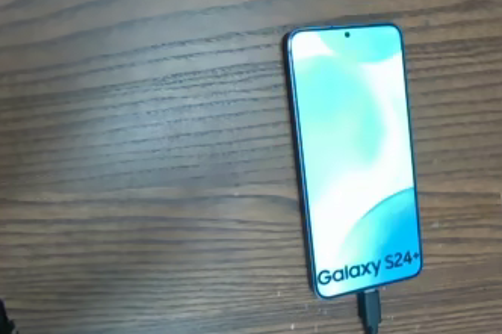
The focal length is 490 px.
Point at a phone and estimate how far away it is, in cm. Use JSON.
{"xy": [347, 67], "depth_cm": 28.2}
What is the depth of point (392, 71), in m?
0.291
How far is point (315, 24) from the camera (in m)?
0.286
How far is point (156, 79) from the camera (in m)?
0.259
